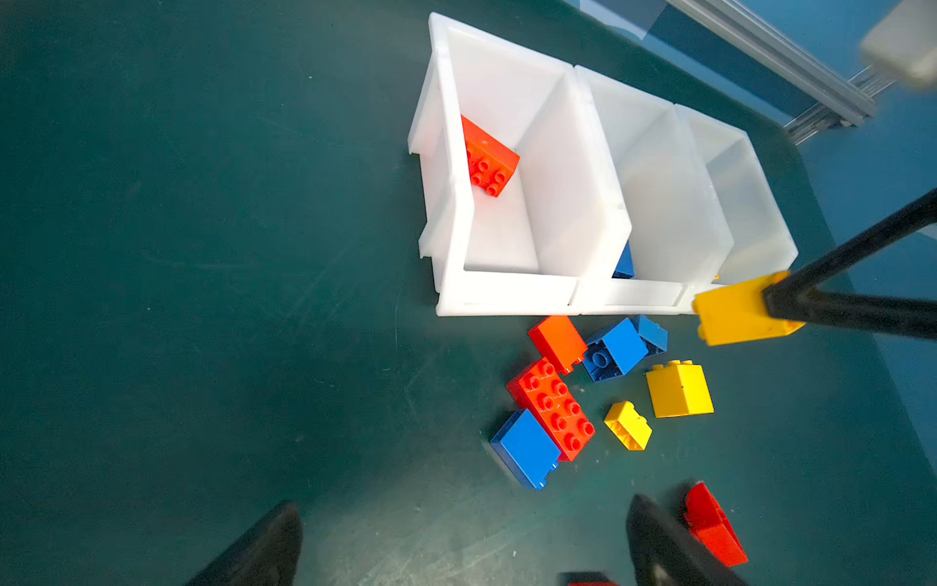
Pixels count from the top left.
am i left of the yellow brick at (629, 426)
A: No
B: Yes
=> B
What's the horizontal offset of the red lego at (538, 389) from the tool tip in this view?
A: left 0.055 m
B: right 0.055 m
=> B
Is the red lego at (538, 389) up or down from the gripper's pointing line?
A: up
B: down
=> B
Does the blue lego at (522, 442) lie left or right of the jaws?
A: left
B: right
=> B
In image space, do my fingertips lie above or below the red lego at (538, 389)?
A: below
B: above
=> A
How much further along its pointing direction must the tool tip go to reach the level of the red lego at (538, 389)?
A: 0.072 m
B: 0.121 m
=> B
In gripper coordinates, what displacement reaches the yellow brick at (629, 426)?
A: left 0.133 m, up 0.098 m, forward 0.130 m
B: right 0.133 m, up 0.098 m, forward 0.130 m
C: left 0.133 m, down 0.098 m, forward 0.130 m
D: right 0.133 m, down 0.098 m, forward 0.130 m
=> D
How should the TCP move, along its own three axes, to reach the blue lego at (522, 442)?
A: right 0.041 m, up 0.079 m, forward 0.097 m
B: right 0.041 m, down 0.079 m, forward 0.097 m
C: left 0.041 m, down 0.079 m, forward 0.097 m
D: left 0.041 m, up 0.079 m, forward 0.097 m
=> B
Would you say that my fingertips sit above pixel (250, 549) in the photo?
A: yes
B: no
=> A
